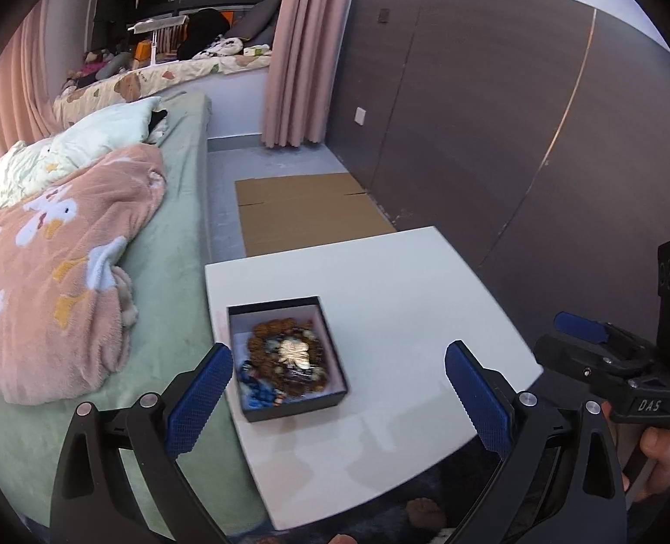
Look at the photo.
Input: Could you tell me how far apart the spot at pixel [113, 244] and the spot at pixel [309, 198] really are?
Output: 1.089m
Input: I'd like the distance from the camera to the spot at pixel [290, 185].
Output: 1.379m
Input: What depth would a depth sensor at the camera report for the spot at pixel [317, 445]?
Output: 0.242m
